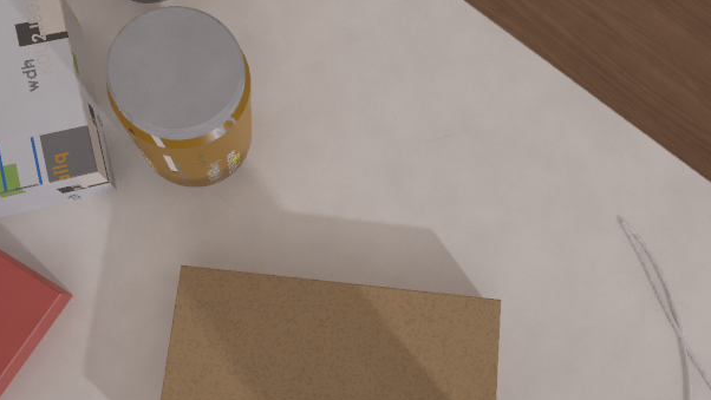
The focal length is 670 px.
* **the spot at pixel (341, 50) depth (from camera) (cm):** 50
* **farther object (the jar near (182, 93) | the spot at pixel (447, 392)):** spot at pixel (447, 392)
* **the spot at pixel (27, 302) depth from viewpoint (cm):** 41
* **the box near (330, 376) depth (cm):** 42
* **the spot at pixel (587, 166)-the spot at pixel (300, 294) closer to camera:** spot at pixel (300, 294)
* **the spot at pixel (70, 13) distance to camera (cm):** 44
